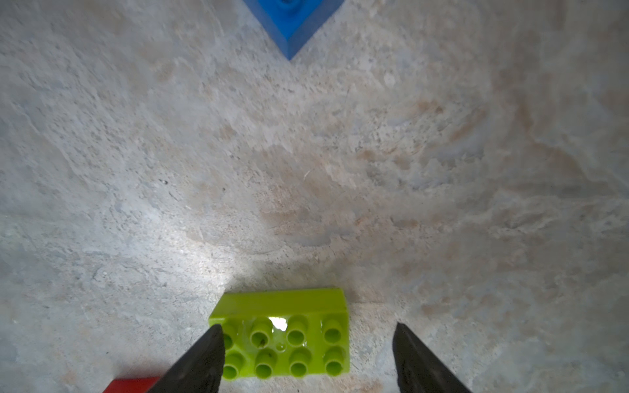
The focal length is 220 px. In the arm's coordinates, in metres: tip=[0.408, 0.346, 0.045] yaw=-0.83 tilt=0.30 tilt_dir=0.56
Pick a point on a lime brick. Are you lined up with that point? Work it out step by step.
Lime brick: at (283, 339)
Where the gripper would land: (306, 322)
Offset right in the picture ~ -0.010 m
Offset up in the picture ~ -0.008 m
Picture right, in the arm's axes = (cos(yaw), sin(yaw)) = (cos(-0.83), sin(-0.83)) = (0.675, -0.738)
Picture up, in the arm's axes = (-sin(yaw), cos(yaw)) = (0.738, 0.675)
Move = offset right * picture right + offset up * picture up = -0.010 * (0.675, -0.738) + (-0.008) * (0.738, 0.675) = (-0.013, 0.002) m
New position = tip + move = (0.408, 0.346) + (-0.013, 0.002) = (0.395, 0.348) m
Length of the move = sqrt((-0.013)**2 + 0.002**2) = 0.013 m
Lined up (within 0.02 m)? 0.013 < 0.02, so yes
